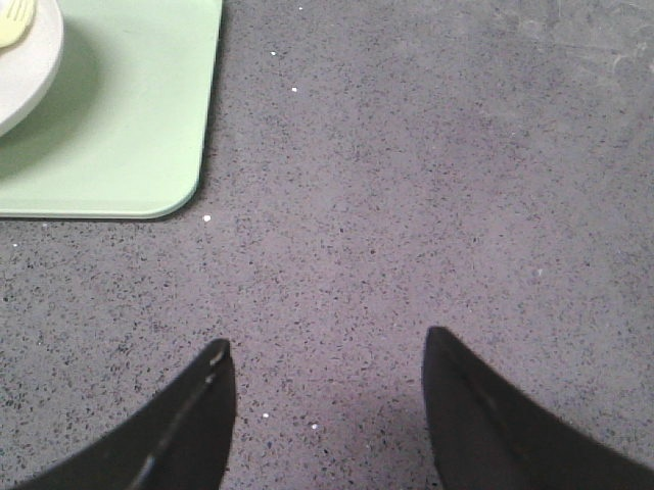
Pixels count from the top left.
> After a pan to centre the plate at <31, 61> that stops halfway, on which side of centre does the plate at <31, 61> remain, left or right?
left
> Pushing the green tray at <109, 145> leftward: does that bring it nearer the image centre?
no
